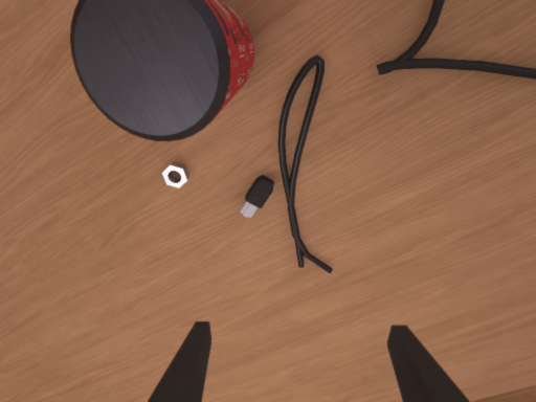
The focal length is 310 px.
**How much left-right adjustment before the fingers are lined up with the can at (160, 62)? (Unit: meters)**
0.056 meters left

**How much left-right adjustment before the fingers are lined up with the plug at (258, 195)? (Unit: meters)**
0.025 meters left

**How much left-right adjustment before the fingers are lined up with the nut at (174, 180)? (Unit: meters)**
0.101 meters left

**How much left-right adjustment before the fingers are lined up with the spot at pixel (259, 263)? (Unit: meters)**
0.026 meters left

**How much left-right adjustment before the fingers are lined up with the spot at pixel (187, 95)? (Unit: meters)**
0.047 meters left

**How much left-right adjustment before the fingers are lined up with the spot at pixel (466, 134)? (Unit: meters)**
0.146 meters right

